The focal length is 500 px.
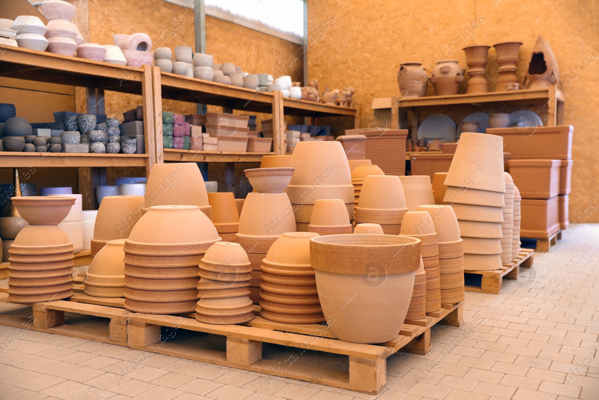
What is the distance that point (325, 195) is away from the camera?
123 inches

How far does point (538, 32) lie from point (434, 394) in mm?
7806

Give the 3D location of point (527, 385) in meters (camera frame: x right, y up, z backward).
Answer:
(1.00, -0.81, -2.19)

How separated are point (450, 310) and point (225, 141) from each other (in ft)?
13.9

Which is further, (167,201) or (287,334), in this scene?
(167,201)

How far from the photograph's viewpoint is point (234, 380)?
2252mm

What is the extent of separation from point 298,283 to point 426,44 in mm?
7759

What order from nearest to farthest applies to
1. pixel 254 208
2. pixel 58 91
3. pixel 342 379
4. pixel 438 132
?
pixel 342 379 → pixel 254 208 → pixel 58 91 → pixel 438 132

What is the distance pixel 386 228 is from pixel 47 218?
80.9 inches

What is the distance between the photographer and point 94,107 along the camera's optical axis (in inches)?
233

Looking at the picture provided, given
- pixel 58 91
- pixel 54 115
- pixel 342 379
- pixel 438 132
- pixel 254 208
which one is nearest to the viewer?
pixel 342 379

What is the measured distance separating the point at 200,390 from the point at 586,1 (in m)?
8.48

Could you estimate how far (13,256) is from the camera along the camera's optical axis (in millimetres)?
2965

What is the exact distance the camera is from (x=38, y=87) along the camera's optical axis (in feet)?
20.3

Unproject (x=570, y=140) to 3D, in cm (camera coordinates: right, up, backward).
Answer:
(330, 73, -611)

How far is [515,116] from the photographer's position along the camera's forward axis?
8.45 metres

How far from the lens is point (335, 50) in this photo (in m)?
10.2

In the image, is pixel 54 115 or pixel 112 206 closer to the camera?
pixel 112 206

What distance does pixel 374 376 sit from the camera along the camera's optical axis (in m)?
2.11

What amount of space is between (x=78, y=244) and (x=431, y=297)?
348 centimetres

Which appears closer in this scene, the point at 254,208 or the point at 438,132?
the point at 254,208

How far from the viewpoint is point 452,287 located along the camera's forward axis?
116 inches

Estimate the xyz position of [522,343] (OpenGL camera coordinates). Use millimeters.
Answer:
(1220, -785, -2736)
